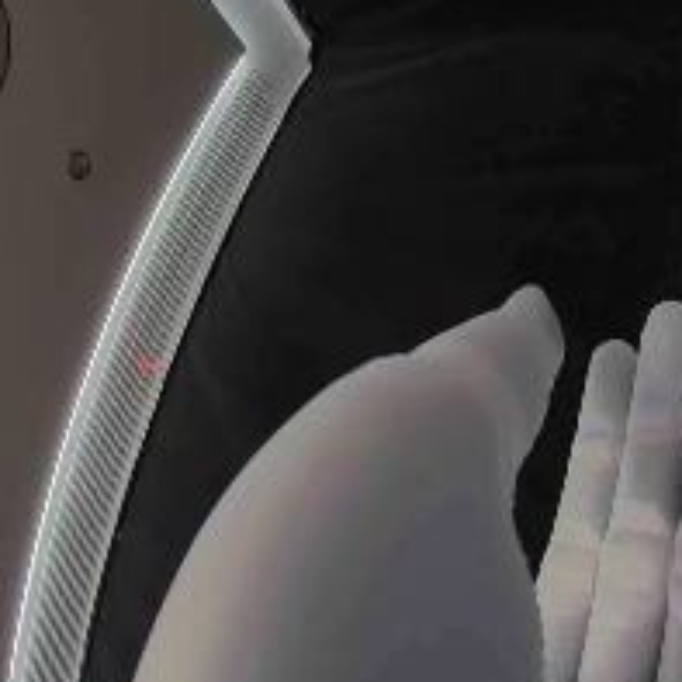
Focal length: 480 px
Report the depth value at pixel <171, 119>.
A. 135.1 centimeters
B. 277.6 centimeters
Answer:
A.
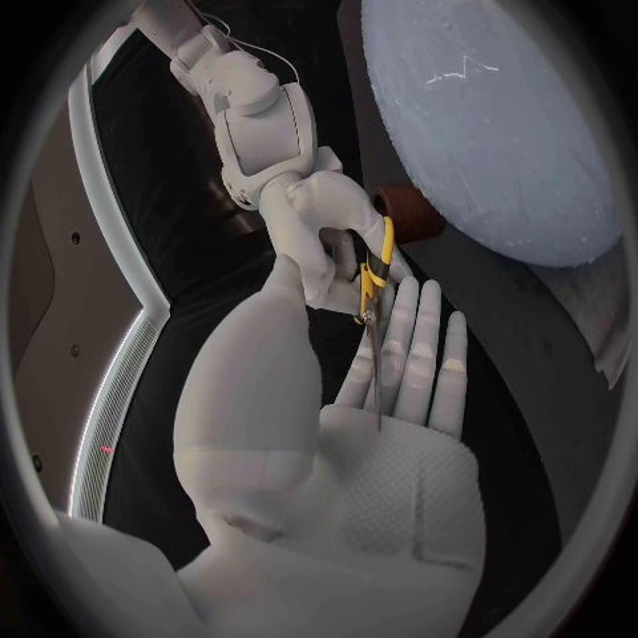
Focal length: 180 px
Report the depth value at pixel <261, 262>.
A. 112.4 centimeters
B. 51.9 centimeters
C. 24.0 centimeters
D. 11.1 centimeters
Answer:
A.
